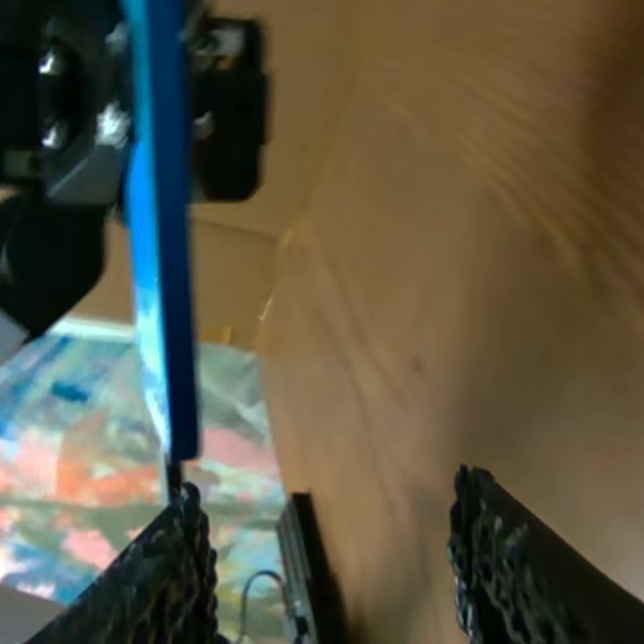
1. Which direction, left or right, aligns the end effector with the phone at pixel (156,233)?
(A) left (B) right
A
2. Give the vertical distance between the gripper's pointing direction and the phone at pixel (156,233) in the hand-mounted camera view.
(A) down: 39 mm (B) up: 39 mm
B
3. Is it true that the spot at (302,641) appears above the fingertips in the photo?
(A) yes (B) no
B
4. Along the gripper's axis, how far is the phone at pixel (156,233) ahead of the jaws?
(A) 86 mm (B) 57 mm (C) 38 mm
C
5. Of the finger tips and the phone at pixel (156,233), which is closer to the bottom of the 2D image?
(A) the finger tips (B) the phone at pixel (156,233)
A
